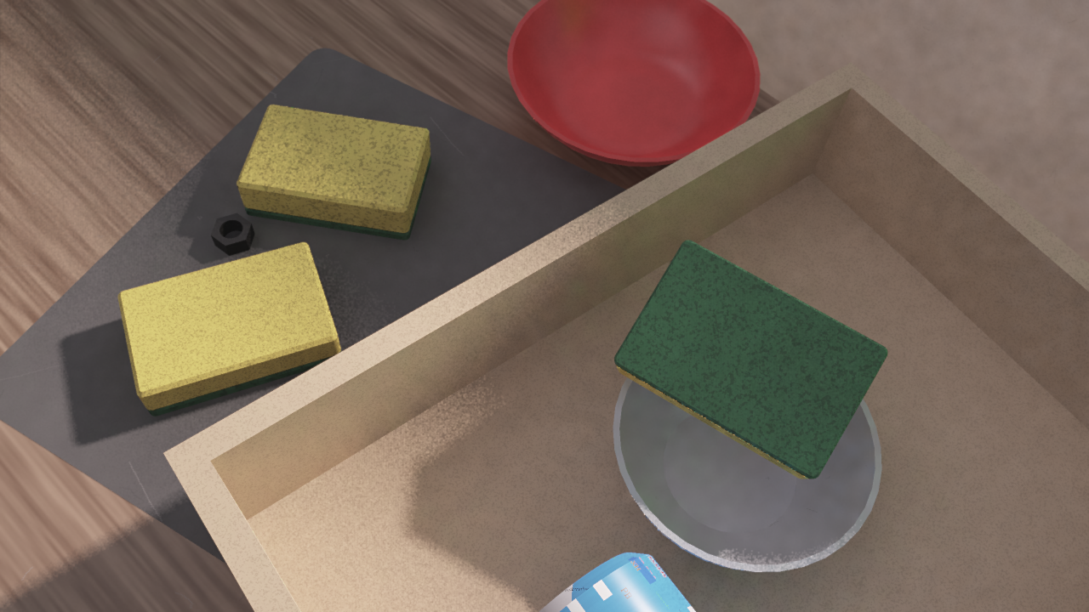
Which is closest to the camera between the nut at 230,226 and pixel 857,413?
pixel 857,413
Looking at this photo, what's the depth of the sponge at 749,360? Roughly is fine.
approx. 16 in
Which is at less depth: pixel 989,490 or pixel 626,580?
pixel 626,580
